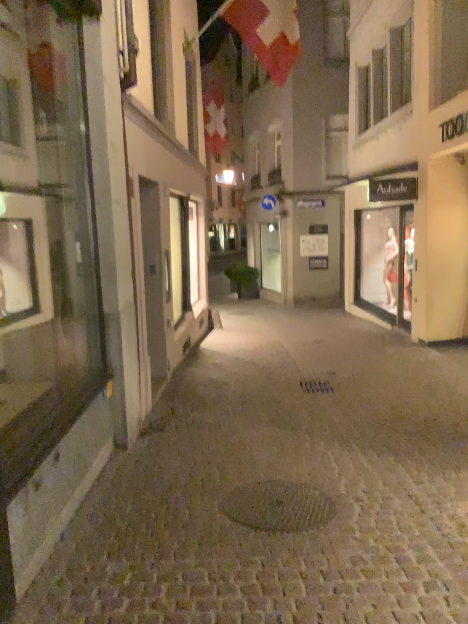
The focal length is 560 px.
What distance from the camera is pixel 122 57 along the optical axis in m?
4.47

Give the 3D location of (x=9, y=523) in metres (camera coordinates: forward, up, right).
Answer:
(2.57, -0.97, -1.03)

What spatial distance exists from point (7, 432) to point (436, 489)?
260cm

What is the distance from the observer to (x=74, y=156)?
396 centimetres

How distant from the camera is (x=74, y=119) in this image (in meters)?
3.94

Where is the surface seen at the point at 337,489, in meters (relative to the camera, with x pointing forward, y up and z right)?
(3.59, -1.14, 0.67)

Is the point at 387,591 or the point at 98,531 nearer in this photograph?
the point at 387,591

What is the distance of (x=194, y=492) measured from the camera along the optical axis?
3.55m

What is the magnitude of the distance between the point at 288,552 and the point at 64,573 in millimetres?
1096

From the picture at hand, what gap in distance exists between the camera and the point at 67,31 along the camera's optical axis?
3.86 metres

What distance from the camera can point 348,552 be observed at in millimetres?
2836

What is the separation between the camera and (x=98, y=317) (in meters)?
4.28

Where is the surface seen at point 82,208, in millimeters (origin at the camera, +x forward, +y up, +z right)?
(4048, 755, -1103)

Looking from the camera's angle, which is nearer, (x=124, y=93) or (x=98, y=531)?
(x=98, y=531)

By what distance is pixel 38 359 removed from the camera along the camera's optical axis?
4.20 metres

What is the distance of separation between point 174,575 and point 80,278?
7.46 ft

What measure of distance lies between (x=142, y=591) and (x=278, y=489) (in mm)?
1297

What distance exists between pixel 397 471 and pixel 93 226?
280 centimetres

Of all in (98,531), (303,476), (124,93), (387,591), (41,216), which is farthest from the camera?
(124,93)

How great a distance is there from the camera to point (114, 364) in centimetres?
441

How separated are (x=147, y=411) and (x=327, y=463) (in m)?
1.71

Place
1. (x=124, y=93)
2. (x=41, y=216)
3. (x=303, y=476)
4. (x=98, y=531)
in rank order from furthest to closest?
(x=124, y=93), (x=303, y=476), (x=41, y=216), (x=98, y=531)
